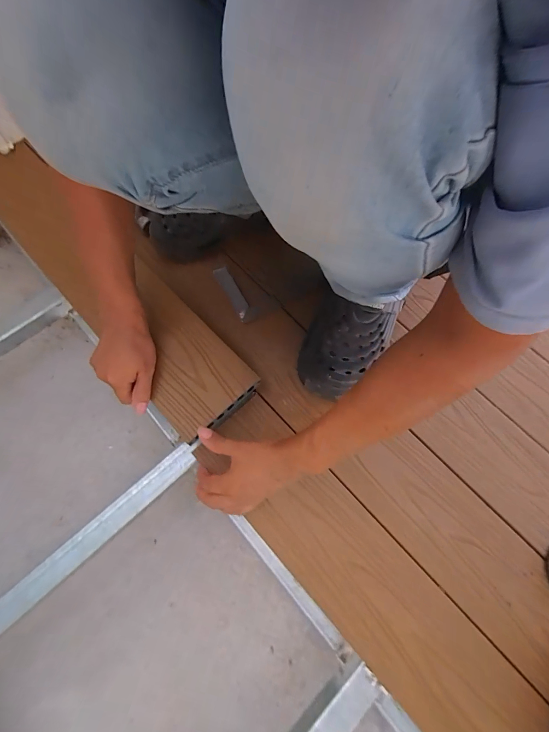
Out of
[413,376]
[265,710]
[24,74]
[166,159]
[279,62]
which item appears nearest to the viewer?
[279,62]

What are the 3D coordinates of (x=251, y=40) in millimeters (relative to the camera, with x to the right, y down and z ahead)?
(-9, -133, 130)

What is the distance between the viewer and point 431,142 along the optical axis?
0.462ft

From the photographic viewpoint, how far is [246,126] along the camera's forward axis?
0.147m

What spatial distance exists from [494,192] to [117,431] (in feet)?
2.235

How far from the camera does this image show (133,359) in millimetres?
444

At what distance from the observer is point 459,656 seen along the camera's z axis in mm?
424

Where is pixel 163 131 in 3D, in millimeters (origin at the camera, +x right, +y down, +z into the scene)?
(-74, -155, 210)

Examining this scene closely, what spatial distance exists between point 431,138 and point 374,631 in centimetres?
54.8

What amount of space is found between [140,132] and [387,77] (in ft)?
0.527

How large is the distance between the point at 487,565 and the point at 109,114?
65.5cm

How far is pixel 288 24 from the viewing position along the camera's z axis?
0.389ft

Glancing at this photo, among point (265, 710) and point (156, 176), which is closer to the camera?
point (156, 176)

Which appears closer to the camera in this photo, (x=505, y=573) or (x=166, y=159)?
(x=166, y=159)

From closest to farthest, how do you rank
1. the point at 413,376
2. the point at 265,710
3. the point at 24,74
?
the point at 24,74, the point at 413,376, the point at 265,710

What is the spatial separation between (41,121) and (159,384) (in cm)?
32.5

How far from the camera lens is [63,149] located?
21.5 cm

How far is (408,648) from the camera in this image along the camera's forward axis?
426 mm

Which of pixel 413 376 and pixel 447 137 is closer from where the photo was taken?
pixel 447 137

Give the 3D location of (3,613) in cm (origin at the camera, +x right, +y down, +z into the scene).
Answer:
(-36.6, 33.5, 43.0)

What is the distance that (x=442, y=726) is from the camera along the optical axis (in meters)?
0.397

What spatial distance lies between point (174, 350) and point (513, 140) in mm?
437

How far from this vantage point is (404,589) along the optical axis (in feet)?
1.459
